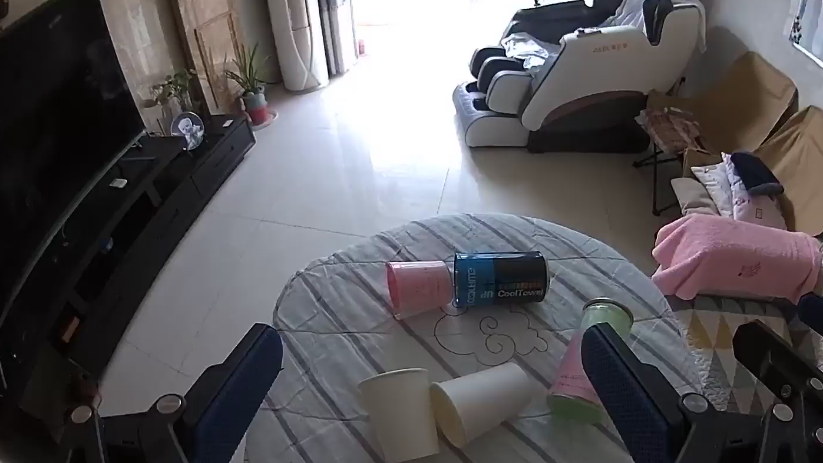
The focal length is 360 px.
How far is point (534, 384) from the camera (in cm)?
37.3
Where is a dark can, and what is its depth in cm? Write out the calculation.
Pixel: (511, 276)
Edge pixels: (454, 280), (548, 278)
Size in the image = sqrt((548 - 454)**2 + (280 - 278)**2) = 94 px
Actual size ~ 11.2 cm
Depth = focal length * actual size / size in the image = 360 * 11.2 / 94 = 42.9 cm
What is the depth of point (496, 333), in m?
0.421
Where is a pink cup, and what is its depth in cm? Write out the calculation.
Pixel: (419, 287)
Edge pixels: (388, 292), (451, 279)
Size in the image = sqrt((451 - 388)**2 + (292 - 279)**2) = 64 px
Actual size ~ 7.4 cm
Depth = focal length * actual size / size in the image = 360 * 7.4 / 64 = 41.6 cm
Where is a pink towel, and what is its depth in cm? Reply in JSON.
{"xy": [703, 252], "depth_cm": 70.5}
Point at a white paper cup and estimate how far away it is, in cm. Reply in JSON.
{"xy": [396, 399], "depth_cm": 30.8}
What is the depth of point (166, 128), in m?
1.537
